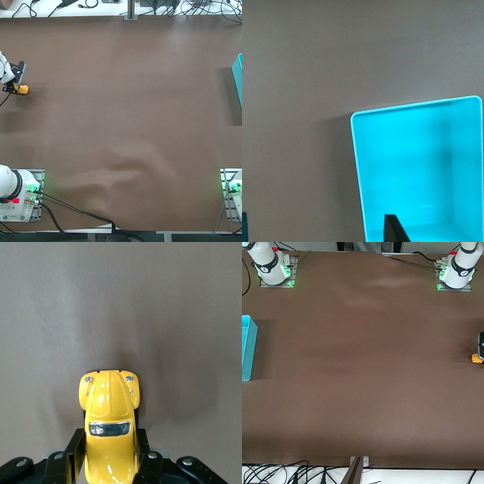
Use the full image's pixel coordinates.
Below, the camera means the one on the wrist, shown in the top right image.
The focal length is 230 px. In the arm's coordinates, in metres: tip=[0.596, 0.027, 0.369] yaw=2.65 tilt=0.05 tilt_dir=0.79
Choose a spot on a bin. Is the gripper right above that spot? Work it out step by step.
Bin: pixel (415, 170)
Going straight down, the gripper lands at: (328, 134)
Offset right in the image ≈ 0.202 m
Offset up in the image ≈ -0.088 m
Image right, in the arm's axes = (cos(yaw), sin(yaw)) = (cos(2.65), sin(2.65)) = (-0.882, 0.472)
Image up, in the arm's axes = (-sin(yaw), cos(yaw)) = (-0.472, -0.882)
Move = offset right × image right + offset up × image up = 0.202 × (-0.882, 0.472) + (-0.088) × (-0.472, -0.882) = (-0.137, 0.173) m
Goal = tip + move = (0.596, 0.027) + (-0.137, 0.173) = (0.459, 0.200) m
Distance to move = √((-0.137)² + 0.173²) = 0.221 m
Lined up (within 0.02 m)? 0.221 ≥ 0.02, so no
